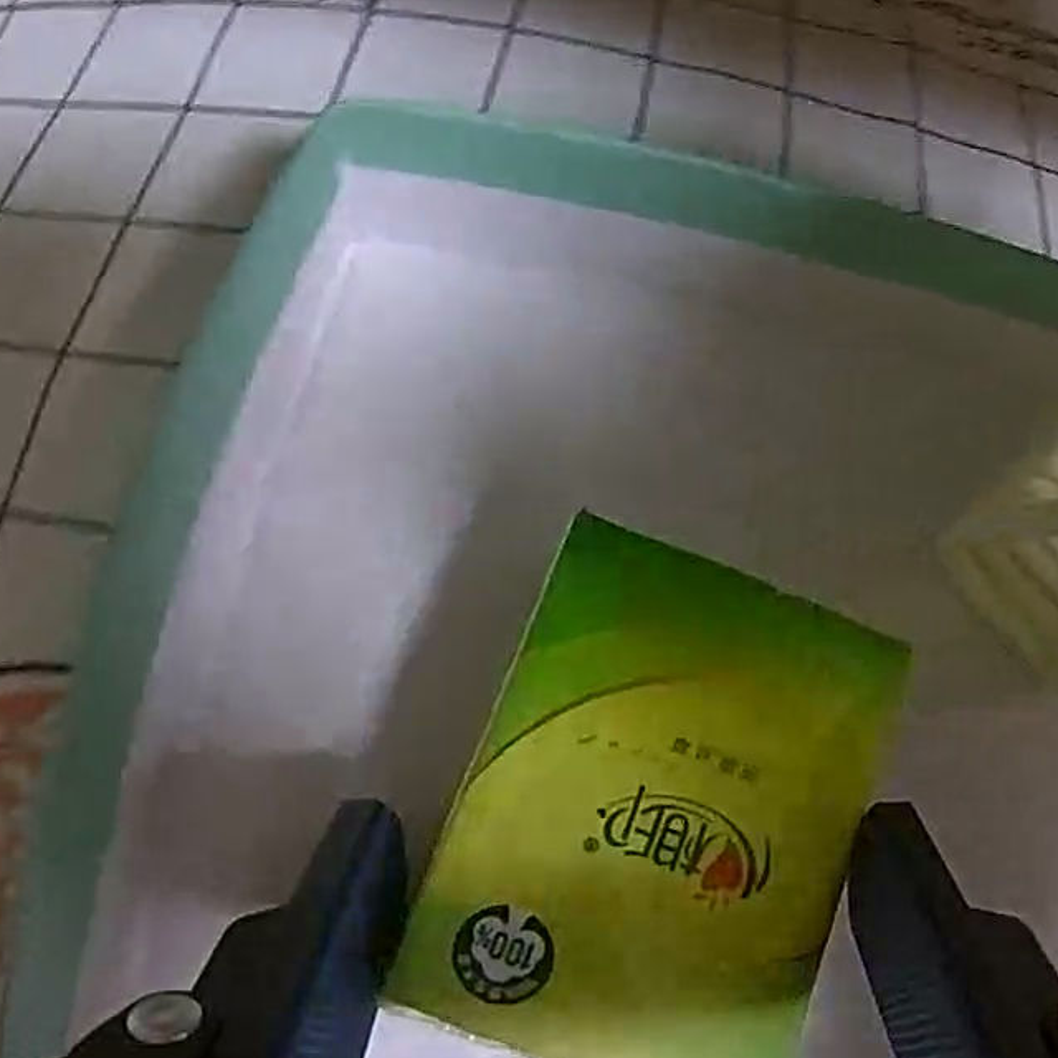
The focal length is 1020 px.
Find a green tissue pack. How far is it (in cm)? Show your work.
Pixel: (650, 822)
Edge pixels: (475, 754), (842, 891)
Span in pixels = √((842 − 475)² + (891 − 754)²) = 392 px
Physical span ≈ 4.4 cm
Distance from the camera = focal length × physical span / span in pixels = 1020 × 4.4 / 392 = 11.4 cm
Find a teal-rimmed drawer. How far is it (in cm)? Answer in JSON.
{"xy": [162, 488], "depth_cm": 11.2}
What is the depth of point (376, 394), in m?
0.151
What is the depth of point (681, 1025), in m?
0.101
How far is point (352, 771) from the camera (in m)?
0.130
